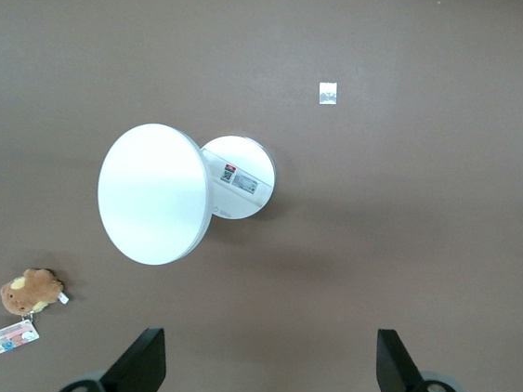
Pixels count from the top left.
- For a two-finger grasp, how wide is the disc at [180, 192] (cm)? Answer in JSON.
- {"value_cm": 9.4}
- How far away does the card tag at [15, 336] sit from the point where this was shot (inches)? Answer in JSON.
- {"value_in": 23.0}
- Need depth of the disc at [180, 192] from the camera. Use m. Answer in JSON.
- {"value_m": 0.283}
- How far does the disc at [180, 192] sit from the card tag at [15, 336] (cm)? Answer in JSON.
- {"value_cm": 52.7}
